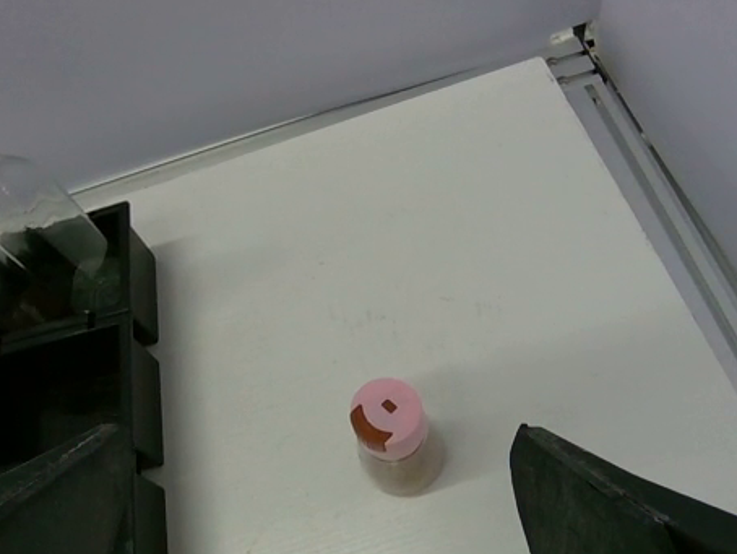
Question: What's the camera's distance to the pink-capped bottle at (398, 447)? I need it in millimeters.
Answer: 411 mm

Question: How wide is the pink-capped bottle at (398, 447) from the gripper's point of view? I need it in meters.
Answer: 0.051 m

